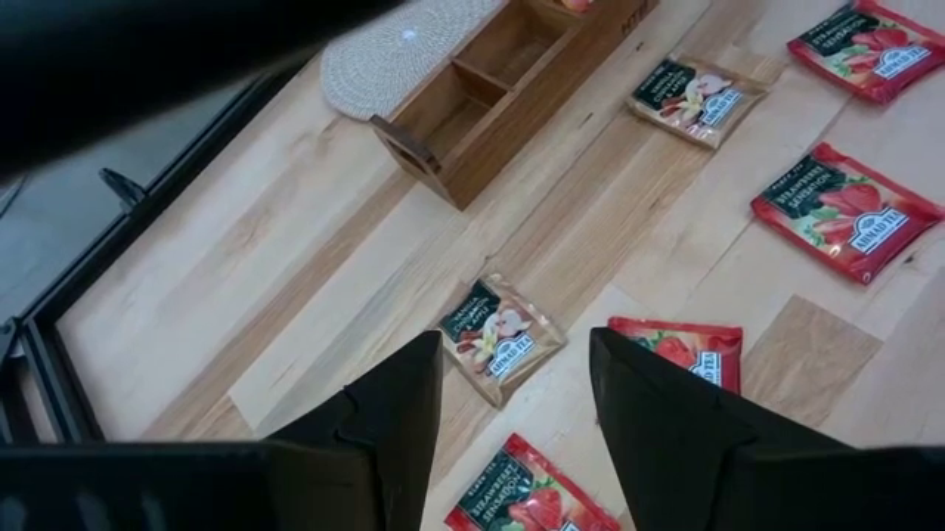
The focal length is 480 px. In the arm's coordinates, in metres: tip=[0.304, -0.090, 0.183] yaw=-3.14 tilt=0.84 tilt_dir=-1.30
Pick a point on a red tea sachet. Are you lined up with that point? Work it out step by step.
Red tea sachet: pixel (834, 207)
Spot straight below the gripper: (589, 443)
Offset right in the picture ≈ 0.156 m
Offset up in the picture ≈ 0.126 m
Picture right, in the arm's axes = (cos(yaw), sin(yaw)) = (cos(-3.14), sin(-3.14)) = (-1.000, -0.002)
Picture up, in the arm's axes = (-sin(yaw), cos(yaw)) = (0.002, -1.000)
Move = offset right * picture right + offset up * picture up = 0.156 * (-1.000, -0.002) + 0.126 * (0.002, -1.000) = (-0.156, -0.126) m
Goal = tip + move = (0.304, -0.090) + (-0.156, -0.126) = (0.148, -0.216) m
Distance to move = sqrt((-0.156)^2 + (-0.126)^2) = 0.201 m
Lined up (within 0.02 m)? 0.201 >= 0.02, so no
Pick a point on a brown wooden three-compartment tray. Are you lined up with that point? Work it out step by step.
Brown wooden three-compartment tray: pixel (483, 126)
Spot straight below the gripper: (589, 443)
Offset right in the picture ≈ -0.049 m
Offset up in the picture ≈ 0.205 m
Picture right, in the arm's axes = (cos(yaw), sin(yaw)) = (cos(-3.14), sin(-3.14)) = (-1.000, -0.002)
Picture up, in the arm's axes = (-sin(yaw), cos(yaw)) = (0.002, -1.000)
Move = offset right * picture right + offset up * picture up = -0.049 * (-1.000, -0.002) + 0.205 * (0.002, -1.000) = (0.049, -0.205) m
Goal = tip + move = (0.304, -0.090) + (0.049, -0.205) = (0.353, -0.295) m
Distance to move = sqrt(0.049^2 + (-0.205)^2) = 0.211 m
Lined up (within 0.02 m)? 0.211 >= 0.02, so no
